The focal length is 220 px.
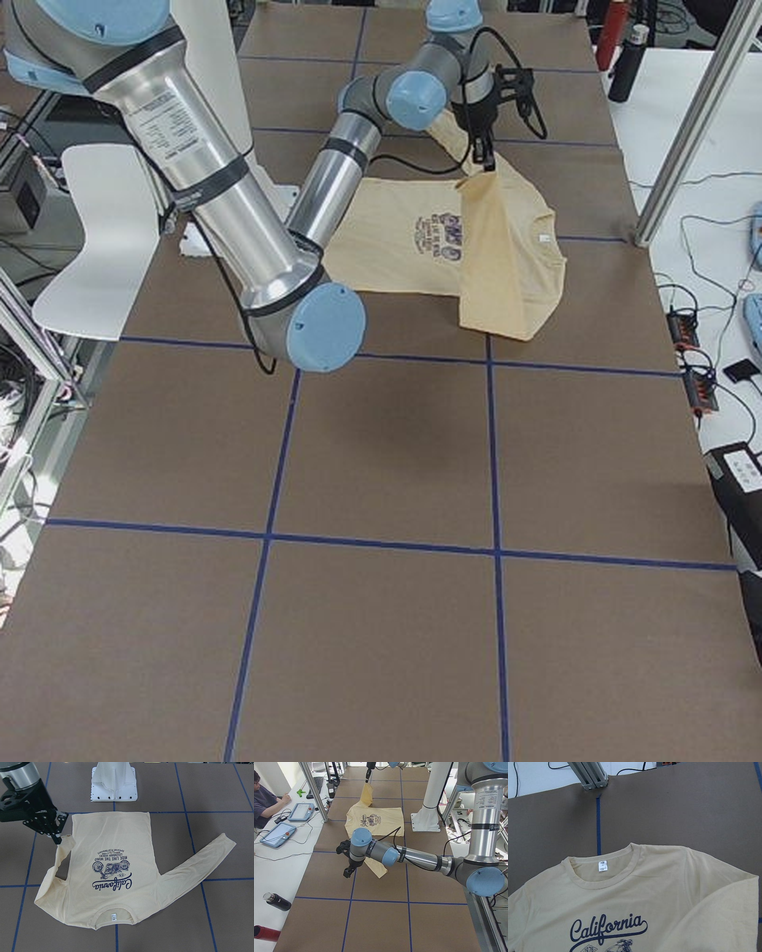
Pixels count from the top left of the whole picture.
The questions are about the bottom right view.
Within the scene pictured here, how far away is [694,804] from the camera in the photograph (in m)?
0.53

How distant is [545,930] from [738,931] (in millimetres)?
415

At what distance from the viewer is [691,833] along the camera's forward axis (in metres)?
0.50

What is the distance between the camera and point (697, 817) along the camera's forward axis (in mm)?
513

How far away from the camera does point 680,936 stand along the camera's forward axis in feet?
1.30

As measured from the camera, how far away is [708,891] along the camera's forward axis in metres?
0.46

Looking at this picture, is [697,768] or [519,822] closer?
[697,768]

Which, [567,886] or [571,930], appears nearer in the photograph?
[571,930]

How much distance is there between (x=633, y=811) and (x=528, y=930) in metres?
0.38

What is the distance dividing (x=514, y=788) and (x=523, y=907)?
504mm

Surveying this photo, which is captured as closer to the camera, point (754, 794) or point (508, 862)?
point (754, 794)

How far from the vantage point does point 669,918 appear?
1.496 feet

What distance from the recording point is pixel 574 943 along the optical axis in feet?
1.58

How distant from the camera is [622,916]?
0.48 meters

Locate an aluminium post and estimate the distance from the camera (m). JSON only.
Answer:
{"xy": [584, 768], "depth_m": 0.524}

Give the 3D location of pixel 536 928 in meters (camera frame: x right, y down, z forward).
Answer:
(-0.234, 0.170, 0.512)

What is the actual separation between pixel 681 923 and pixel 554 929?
293 mm

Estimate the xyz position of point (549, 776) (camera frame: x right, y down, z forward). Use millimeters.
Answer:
(-310, -292, 794)
